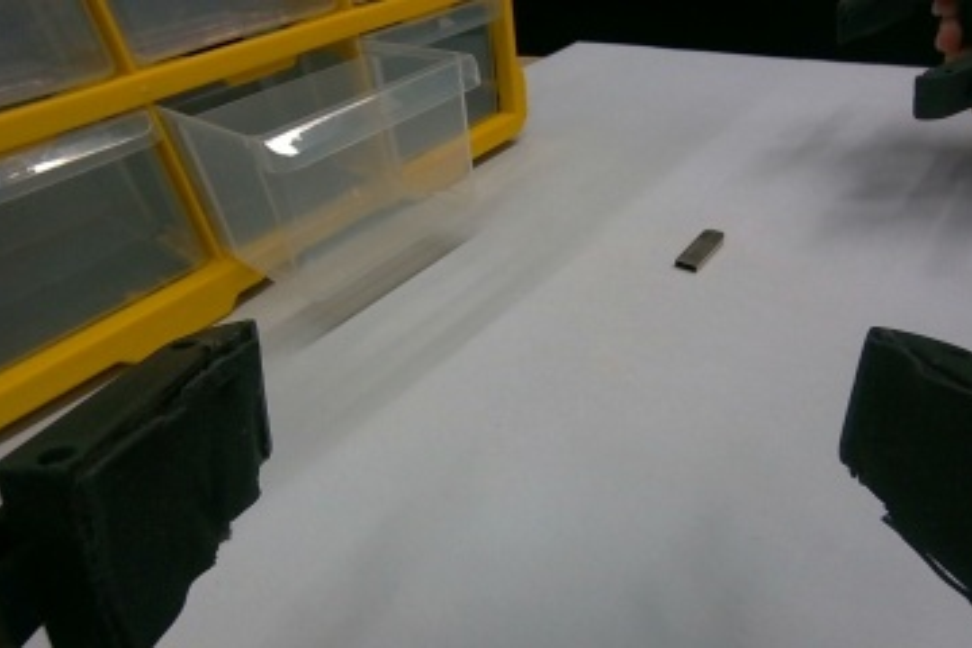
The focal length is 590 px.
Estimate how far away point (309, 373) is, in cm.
26.9
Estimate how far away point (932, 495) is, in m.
0.074
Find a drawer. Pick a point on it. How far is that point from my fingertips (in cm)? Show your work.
Where the fingertips would meet: pixel (549, 363), depth: about 11.4 cm
Drawer: pixel (60, 230), depth: about 25.4 cm
Ahead = object depth - fingertip depth = 25.4 - 11.4 = 14.0 cm
Right of the fingertips: about -20.1 cm
Down from the fingertips: about -4.8 cm
Distance = sqrt(ahead^2 + right^2 + down^2) = sqrt(14.0^2 + (-20.1)^2 + (-4.8)^2) = 25.0 cm
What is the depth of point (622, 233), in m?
0.335
